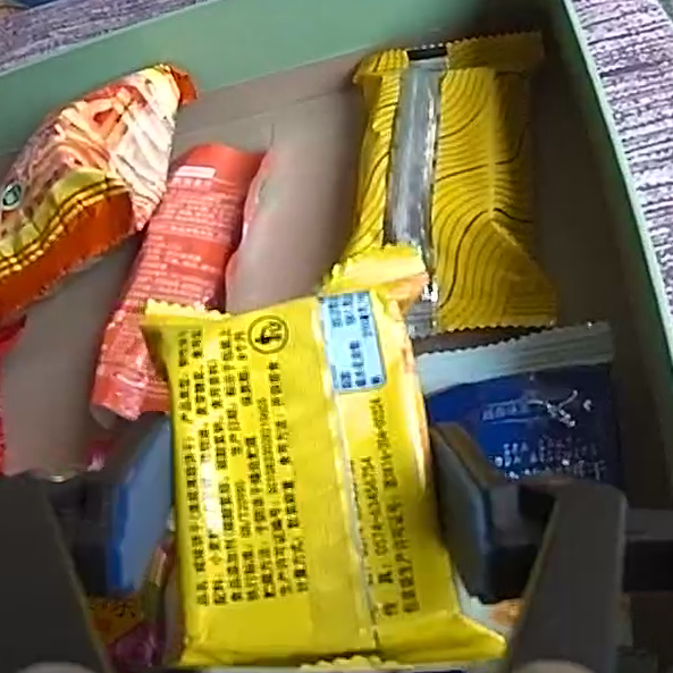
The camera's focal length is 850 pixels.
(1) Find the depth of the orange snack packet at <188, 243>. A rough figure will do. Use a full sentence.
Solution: In this image, the depth of the orange snack packet at <188, 243> is roughly 28 centimeters.
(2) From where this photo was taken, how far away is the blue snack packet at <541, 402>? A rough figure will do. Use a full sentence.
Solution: The blue snack packet at <541, 402> appears at a camera distance of 21 centimeters.
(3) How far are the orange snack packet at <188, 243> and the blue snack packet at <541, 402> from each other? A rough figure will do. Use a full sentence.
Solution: Measured point to point, the orange snack packet at <188, 243> and the blue snack packet at <541, 402> are 13 centimeters apart.
